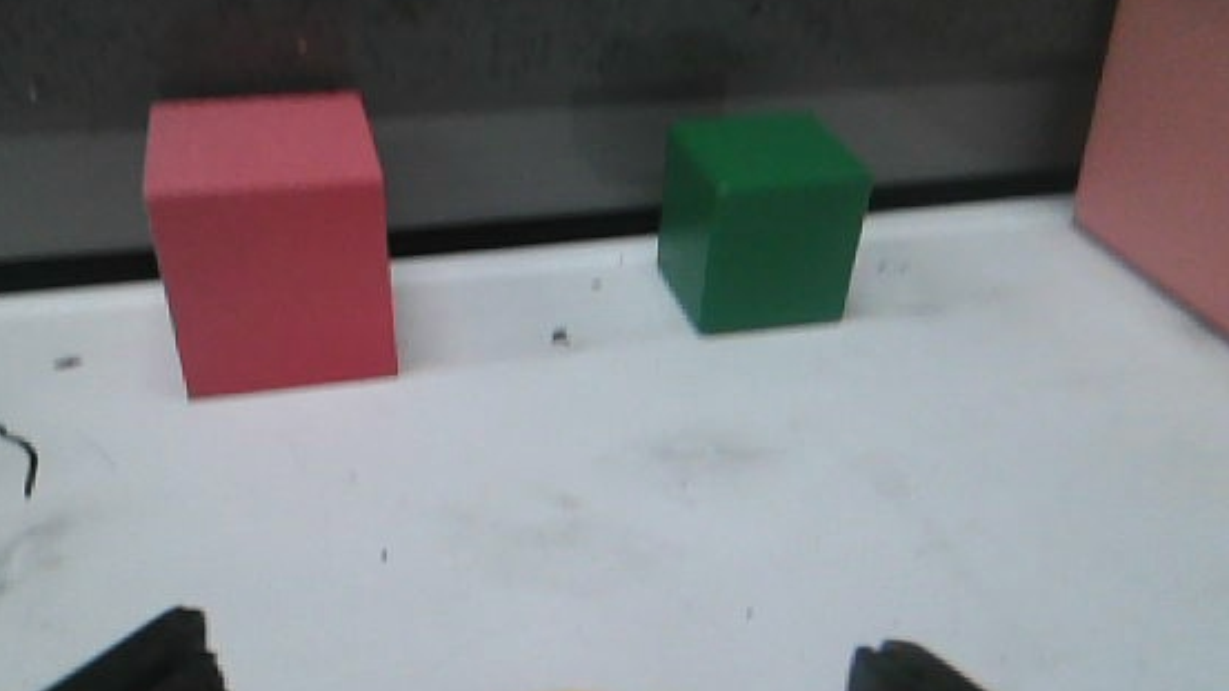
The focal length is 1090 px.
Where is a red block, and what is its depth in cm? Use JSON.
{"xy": [267, 209], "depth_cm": 28.3}
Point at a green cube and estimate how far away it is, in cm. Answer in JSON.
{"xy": [765, 189], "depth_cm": 31.8}
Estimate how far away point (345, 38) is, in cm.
33.2
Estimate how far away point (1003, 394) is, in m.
0.326
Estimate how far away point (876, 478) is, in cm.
29.2
